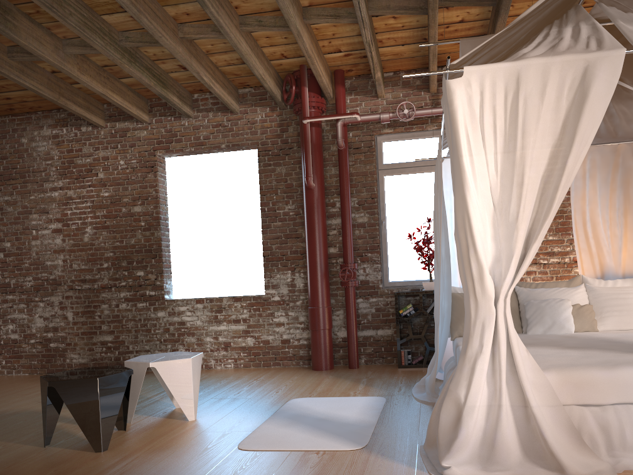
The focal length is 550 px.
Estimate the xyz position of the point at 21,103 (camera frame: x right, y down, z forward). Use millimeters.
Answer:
(-3607, -1626, 7123)

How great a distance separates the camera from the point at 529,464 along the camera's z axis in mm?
2625

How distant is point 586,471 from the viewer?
252cm

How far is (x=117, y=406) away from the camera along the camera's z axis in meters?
3.71

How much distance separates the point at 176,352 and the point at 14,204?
13.4 feet

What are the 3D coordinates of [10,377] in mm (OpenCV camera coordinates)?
(-3892, 1788, 7123)

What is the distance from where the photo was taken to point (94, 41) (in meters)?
5.05

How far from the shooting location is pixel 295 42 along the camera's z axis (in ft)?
18.9

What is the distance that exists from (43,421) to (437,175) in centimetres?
348

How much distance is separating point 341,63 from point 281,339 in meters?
3.22

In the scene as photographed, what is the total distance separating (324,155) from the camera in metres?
6.63

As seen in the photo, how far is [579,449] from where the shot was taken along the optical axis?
8.58ft

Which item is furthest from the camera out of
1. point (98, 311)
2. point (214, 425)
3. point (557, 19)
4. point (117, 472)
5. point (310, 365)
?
point (98, 311)

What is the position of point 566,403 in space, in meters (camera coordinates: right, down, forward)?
(1.33, 0.88, 2.80)

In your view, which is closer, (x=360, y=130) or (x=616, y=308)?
(x=616, y=308)

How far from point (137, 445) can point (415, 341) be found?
3.51m

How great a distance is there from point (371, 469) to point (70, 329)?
18.0 feet

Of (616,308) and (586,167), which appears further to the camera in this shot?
(586,167)

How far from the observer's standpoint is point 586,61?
2.76 metres

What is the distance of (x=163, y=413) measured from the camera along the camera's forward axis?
15.0 ft

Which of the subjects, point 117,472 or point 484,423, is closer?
point 484,423

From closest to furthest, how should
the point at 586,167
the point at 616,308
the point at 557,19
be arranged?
the point at 557,19
the point at 616,308
the point at 586,167

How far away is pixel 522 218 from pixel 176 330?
5117 millimetres
